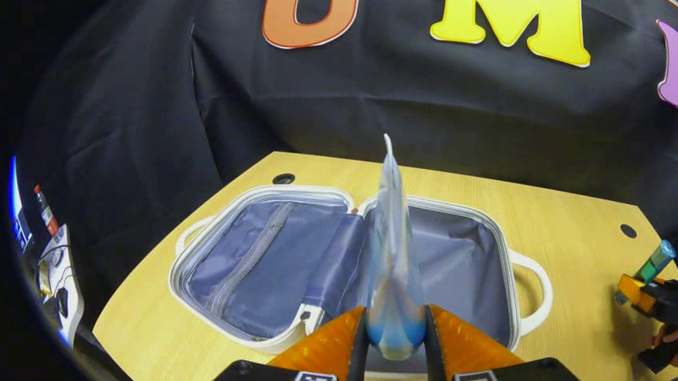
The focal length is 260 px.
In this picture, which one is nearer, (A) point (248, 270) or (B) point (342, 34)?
(A) point (248, 270)

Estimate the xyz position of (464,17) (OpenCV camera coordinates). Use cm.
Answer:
(22.2, -41.6, 35.1)

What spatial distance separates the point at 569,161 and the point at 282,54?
0.787 meters

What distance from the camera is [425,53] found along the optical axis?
0.439 metres

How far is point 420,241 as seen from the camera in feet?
1.182

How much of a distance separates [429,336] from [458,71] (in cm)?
53.7

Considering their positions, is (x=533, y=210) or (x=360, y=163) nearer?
(x=533, y=210)

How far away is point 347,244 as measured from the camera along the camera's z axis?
0.282 meters

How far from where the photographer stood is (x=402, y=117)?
0.548 m

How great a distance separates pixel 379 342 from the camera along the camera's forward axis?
10.6 centimetres

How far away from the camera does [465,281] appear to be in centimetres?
27.8

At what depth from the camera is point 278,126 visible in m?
0.688

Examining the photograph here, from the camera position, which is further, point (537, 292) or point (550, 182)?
point (550, 182)

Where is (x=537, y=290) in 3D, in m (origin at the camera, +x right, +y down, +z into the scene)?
(0.276, 0.166, 0.250)

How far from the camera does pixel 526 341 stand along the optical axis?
19.1cm

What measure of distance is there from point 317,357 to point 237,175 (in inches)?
33.42

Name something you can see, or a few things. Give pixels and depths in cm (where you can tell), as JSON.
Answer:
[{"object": "open suitcase", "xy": [339, 270], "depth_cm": 25.1}, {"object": "flat tube", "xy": [393, 263]}]

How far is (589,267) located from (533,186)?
0.998ft
